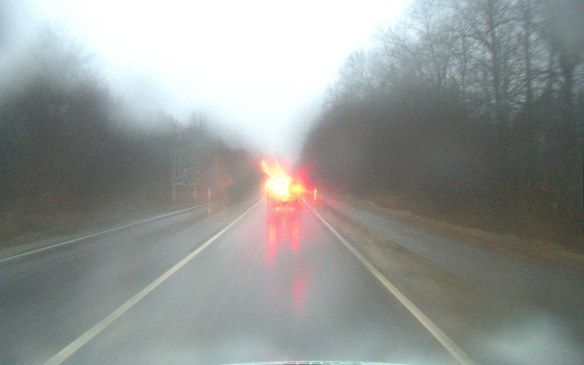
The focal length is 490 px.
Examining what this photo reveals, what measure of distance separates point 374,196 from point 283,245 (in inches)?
1191

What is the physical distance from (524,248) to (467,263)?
306 centimetres

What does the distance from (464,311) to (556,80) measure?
14.1 m

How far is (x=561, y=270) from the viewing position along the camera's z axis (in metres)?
8.98

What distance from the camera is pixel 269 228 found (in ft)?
74.6

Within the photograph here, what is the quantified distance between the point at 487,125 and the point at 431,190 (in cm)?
716

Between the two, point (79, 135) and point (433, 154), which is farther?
point (433, 154)

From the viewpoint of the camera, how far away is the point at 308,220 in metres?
22.8

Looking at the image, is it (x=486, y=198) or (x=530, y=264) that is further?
(x=486, y=198)

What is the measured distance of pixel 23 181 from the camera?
2918cm

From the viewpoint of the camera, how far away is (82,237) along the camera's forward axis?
1281 cm

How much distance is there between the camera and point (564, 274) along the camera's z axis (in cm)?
868

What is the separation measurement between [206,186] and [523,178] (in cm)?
2489

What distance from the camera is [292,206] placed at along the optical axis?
75.1 feet

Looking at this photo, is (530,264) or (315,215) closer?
(530,264)

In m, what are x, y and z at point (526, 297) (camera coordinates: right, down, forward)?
(3.18, 1.56, 6.78)

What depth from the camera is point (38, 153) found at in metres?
28.3

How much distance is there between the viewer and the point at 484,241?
41.6ft

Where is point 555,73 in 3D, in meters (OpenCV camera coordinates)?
(9.31, -3.64, 17.69)

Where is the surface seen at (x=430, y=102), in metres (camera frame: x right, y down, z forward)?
(12.80, -7.05, 46.93)

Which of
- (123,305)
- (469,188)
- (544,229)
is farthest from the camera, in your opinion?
(469,188)

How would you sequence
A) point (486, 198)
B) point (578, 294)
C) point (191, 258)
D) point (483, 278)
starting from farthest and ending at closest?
point (486, 198)
point (191, 258)
point (483, 278)
point (578, 294)

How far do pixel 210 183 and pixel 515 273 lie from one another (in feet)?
105
